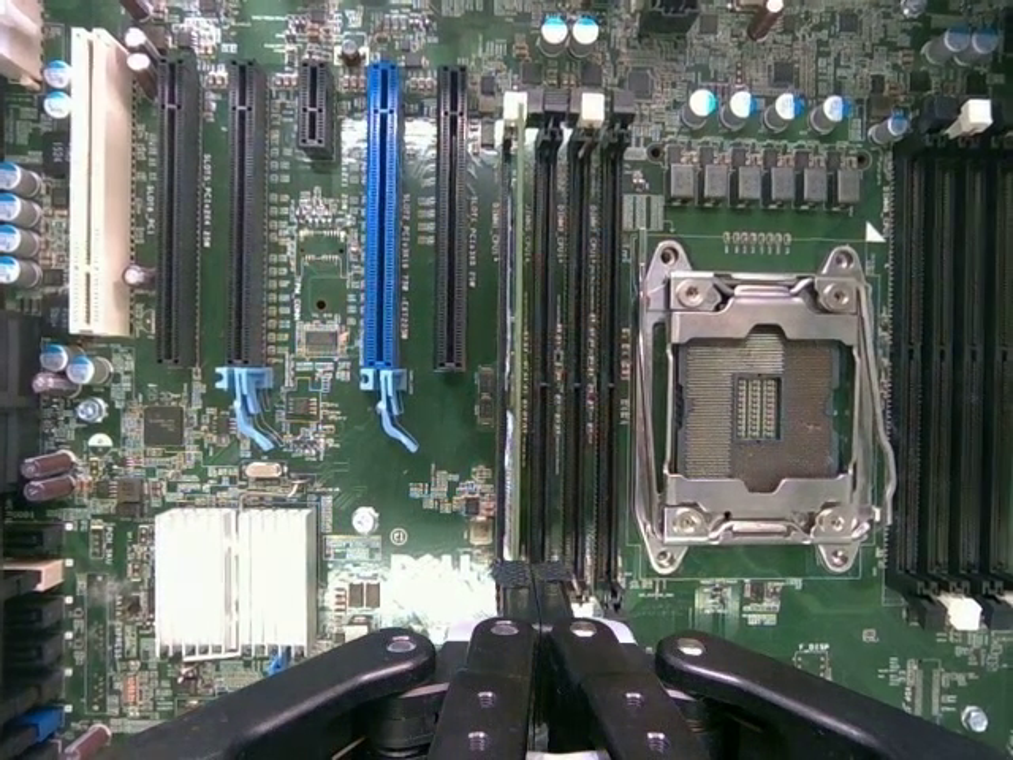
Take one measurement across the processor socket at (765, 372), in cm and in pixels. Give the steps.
Actual size ≈ 8.4 cm
Edges: (765, 274), (765, 543)
Size in pixels = 543 - 274 = 269 px
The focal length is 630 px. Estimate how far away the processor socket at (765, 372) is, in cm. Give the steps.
Depth = focal length · actual size / size in pixels = 630 · 8.4 / 269 = 19.7 cm
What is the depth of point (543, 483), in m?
0.19
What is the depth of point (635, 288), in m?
0.19
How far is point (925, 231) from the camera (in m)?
0.20
